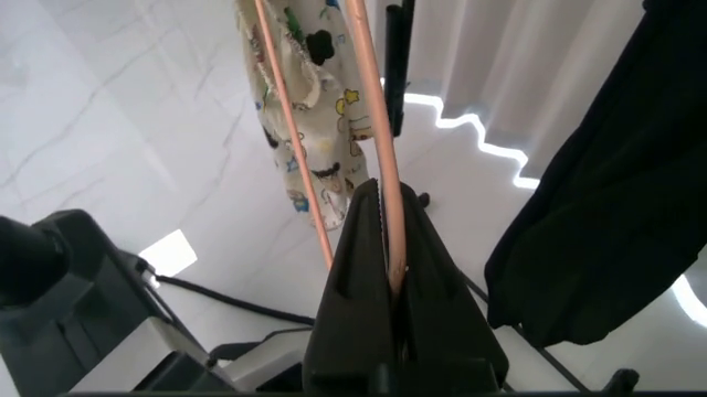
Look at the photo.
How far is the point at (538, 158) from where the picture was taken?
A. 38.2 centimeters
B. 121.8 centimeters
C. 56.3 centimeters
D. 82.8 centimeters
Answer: B
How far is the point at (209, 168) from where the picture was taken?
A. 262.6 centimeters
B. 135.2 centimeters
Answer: B
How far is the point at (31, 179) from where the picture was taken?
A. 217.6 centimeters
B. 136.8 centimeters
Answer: B
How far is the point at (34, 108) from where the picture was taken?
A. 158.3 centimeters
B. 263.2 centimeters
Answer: A
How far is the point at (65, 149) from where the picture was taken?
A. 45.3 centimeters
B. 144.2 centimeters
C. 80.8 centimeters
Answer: B
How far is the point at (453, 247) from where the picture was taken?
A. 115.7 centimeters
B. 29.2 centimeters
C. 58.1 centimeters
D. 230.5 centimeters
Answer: A
